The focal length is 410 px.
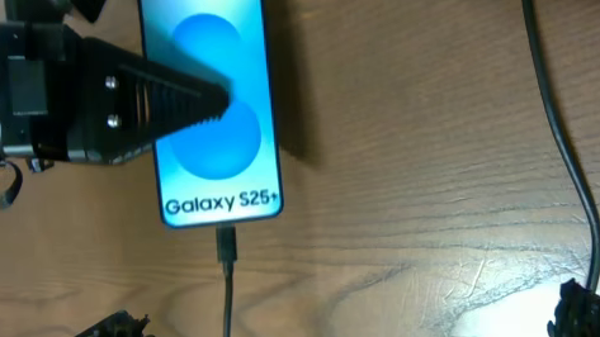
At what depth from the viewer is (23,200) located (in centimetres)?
59.6

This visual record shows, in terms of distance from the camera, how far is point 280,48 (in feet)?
0.992

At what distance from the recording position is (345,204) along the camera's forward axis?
0.938 ft

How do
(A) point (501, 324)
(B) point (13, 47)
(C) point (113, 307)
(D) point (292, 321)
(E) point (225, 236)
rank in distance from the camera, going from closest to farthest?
(B) point (13, 47) < (A) point (501, 324) < (E) point (225, 236) < (D) point (292, 321) < (C) point (113, 307)

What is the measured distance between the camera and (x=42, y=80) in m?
0.208

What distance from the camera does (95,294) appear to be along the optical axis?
514 millimetres

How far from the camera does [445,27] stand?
0.231 meters

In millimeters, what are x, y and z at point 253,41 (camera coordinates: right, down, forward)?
(-29, -80, 265)

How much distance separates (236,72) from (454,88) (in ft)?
0.433

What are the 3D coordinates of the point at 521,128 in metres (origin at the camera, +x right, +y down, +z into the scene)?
(0.120, -0.022, 0.213)

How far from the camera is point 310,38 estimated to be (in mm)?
287

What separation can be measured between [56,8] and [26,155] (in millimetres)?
89

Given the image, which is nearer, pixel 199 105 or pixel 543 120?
pixel 543 120

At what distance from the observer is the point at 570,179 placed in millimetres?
202

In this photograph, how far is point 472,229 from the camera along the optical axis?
236 millimetres

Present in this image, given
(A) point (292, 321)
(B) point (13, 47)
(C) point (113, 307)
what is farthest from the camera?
(C) point (113, 307)

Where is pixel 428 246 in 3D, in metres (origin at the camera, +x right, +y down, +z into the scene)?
(0.081, 0.049, 0.253)

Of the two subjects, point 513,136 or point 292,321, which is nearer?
point 513,136

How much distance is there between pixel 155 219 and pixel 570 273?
1.180ft

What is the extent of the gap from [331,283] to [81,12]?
0.237 metres

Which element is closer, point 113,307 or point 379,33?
point 379,33

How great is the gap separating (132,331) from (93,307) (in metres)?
0.500

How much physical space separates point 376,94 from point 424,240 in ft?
0.321
